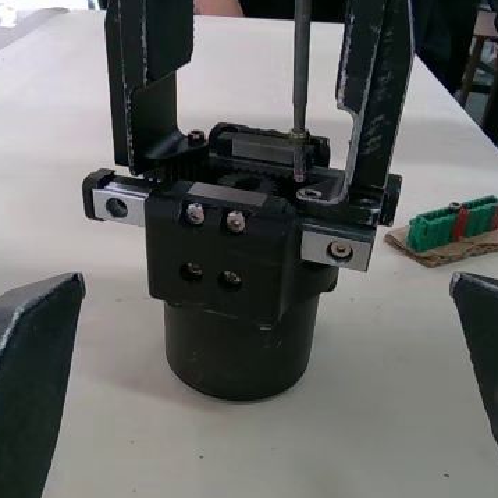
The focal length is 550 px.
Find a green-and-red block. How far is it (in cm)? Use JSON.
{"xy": [441, 227], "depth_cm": 23.6}
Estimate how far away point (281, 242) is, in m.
0.125
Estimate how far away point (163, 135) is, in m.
0.150
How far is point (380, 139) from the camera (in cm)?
12.3
